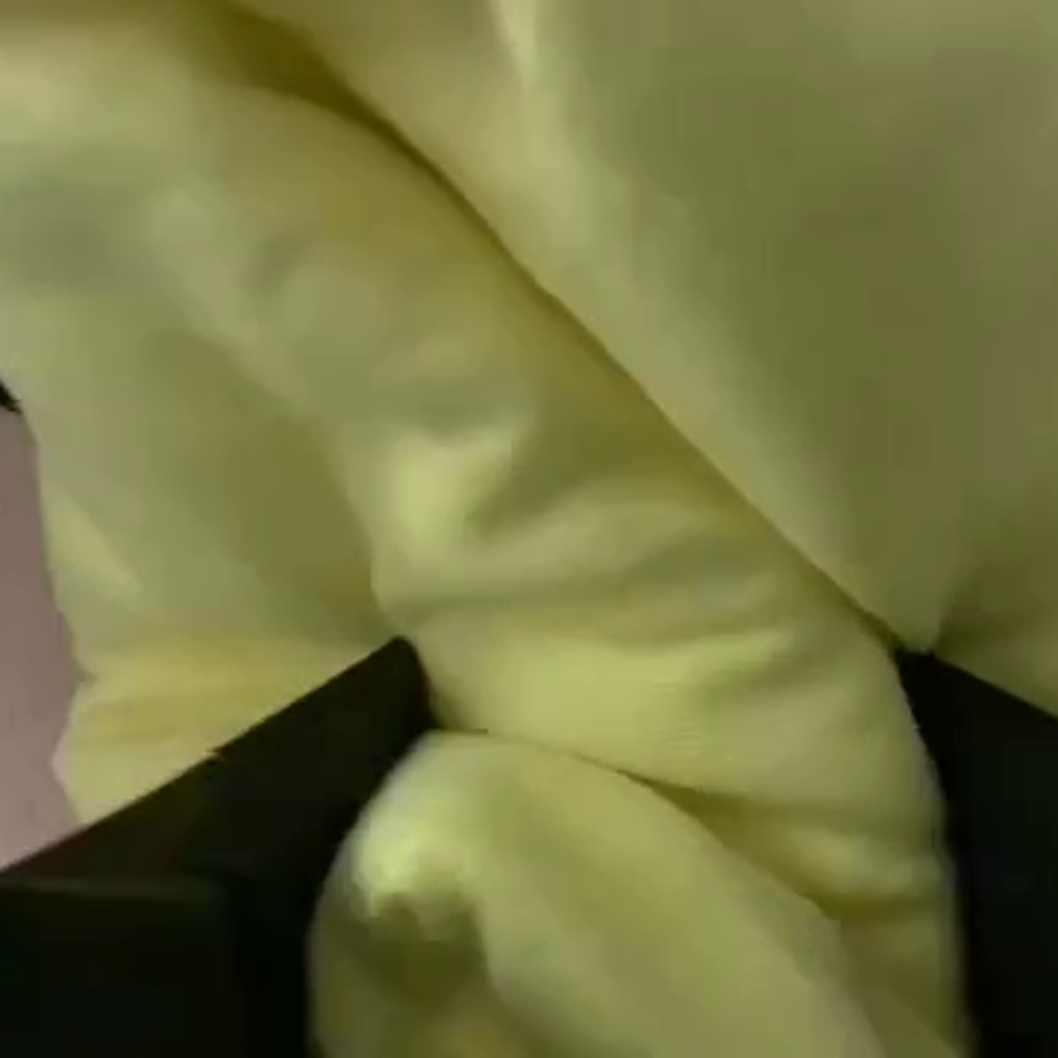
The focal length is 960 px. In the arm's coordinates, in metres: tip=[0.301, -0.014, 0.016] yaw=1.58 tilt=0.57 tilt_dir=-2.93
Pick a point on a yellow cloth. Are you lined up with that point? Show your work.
Yellow cloth: at (630, 692)
Where the gripper would land: (653, 702)
Error right in the image ≈ -0.001 m
Error up in the image ≈ 0.000 m
Image right, in the arm's axes = (cos(yaw), sin(yaw)) = (cos(1.58), sin(1.58)) = (-0.009, 1.000)
Image up, in the arm's axes = (-sin(yaw), cos(yaw)) = (-1.000, -0.009)
Move = error right · image right + error up · image up = -0.001 · (-0.009, 1.000) + 0.000 · (-1.000, -0.009) = (0.000, -0.001) m
Goal = tip + move = (0.301, -0.014) + (0.000, -0.001) = (0.301, -0.015) m
Distance to move = √(0.000² + (-0.001)²) = 0.001 m
Lined up (within 0.02 m)? 0.001 < 0.02, so yes
